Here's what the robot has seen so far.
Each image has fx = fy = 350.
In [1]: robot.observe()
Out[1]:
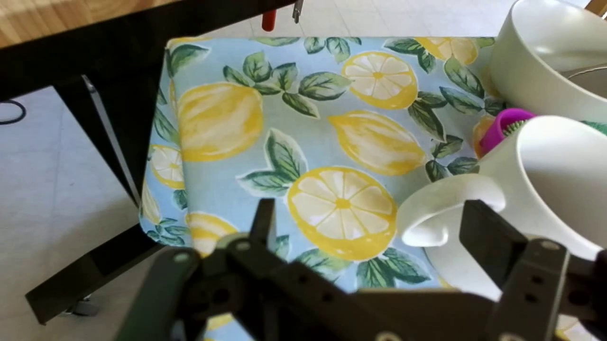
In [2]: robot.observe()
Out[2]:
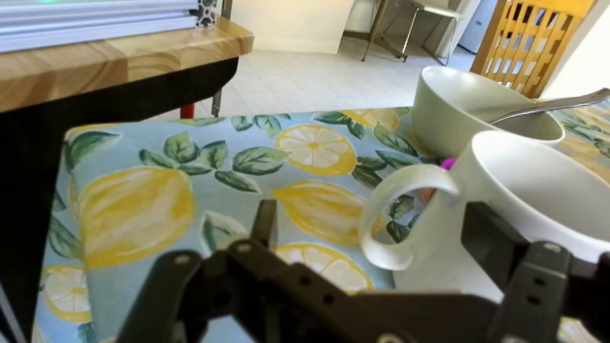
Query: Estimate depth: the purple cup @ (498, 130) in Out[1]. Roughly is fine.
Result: About 0.28 metres.
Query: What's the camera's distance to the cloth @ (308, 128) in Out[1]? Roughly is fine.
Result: About 0.28 metres.
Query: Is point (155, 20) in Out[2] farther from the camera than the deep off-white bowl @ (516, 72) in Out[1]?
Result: Yep.
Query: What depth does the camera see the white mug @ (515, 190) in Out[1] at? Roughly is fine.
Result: About 0.17 metres.
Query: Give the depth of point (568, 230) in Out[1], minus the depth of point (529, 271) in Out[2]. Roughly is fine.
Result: 0.06 metres.
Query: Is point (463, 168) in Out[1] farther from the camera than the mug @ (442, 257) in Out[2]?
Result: Yep.
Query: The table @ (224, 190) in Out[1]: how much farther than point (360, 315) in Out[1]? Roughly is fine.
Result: About 0.16 metres.
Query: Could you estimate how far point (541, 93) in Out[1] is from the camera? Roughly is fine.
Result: About 0.30 metres.
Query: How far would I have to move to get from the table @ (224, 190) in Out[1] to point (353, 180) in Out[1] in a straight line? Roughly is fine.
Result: About 0.09 metres.
